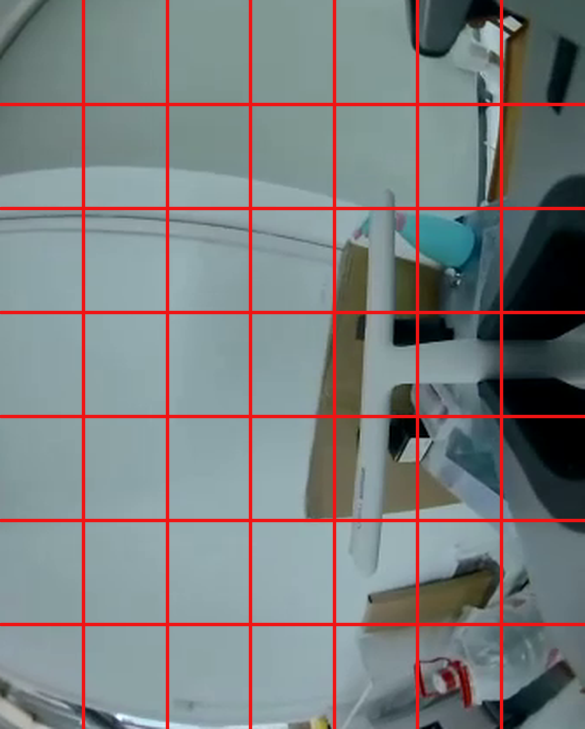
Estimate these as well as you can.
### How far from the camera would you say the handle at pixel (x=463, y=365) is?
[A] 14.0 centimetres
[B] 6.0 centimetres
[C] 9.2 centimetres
[C]

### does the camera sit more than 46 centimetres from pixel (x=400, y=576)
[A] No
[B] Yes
[B]

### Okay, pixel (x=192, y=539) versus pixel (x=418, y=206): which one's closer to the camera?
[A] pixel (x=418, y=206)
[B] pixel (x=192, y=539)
[B]

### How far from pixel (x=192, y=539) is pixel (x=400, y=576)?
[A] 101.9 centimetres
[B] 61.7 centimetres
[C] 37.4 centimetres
[B]

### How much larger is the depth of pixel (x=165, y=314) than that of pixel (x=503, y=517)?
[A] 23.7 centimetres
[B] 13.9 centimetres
[A]

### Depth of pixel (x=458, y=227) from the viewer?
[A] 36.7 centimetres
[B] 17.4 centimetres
[A]

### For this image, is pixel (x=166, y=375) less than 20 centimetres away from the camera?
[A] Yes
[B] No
[B]

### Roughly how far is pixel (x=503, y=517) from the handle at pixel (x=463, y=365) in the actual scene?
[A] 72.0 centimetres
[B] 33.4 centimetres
[B]

